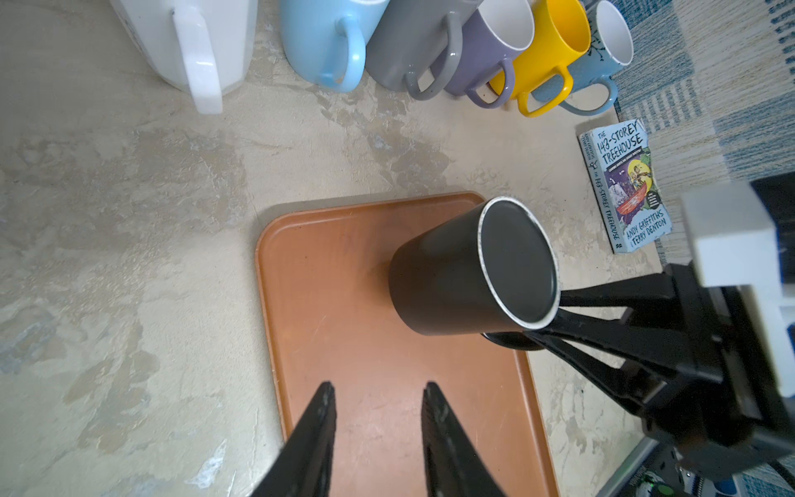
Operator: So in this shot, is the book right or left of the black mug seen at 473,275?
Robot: Right
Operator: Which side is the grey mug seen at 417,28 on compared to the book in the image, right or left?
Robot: Left
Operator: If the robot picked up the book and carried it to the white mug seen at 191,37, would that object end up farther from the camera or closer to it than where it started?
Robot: Closer
